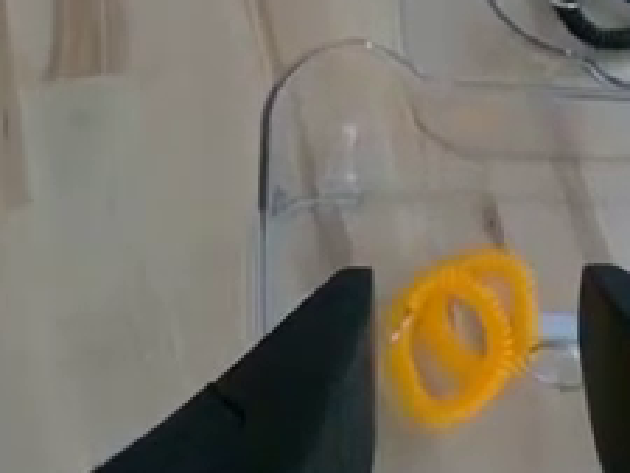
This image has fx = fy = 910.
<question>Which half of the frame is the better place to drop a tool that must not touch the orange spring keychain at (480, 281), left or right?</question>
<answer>left</answer>
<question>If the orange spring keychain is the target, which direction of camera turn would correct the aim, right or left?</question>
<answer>right</answer>
